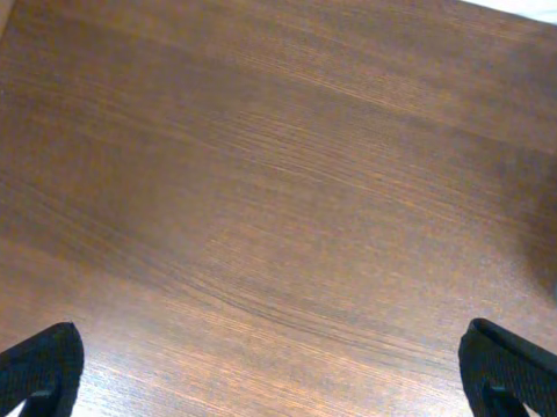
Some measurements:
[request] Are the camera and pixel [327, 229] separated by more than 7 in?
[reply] yes
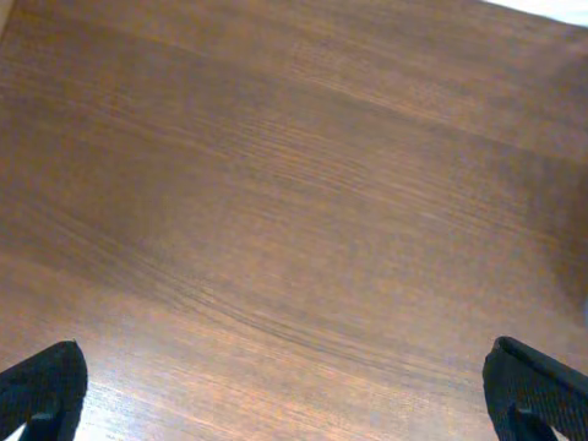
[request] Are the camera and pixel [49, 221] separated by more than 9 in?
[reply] yes
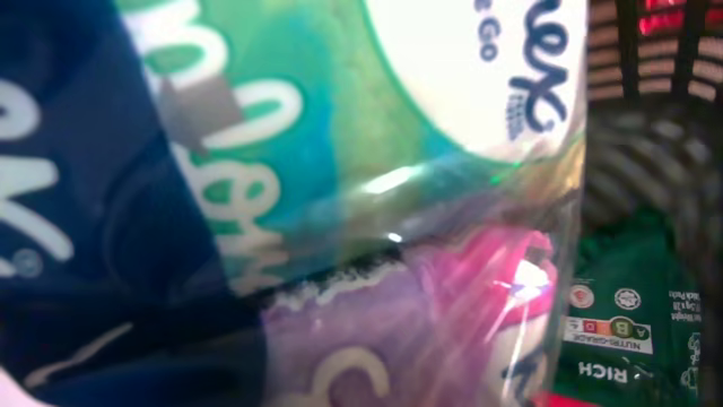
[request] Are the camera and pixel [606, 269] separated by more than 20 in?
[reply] no
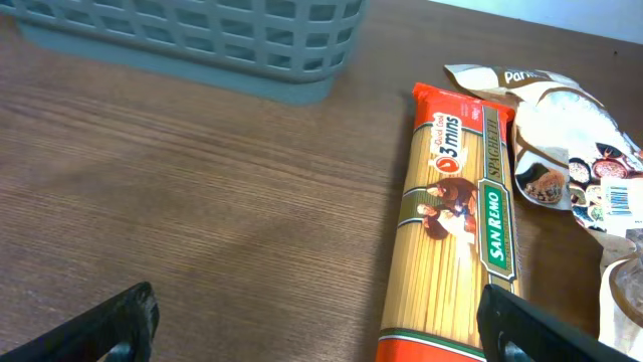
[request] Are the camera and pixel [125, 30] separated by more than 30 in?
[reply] no
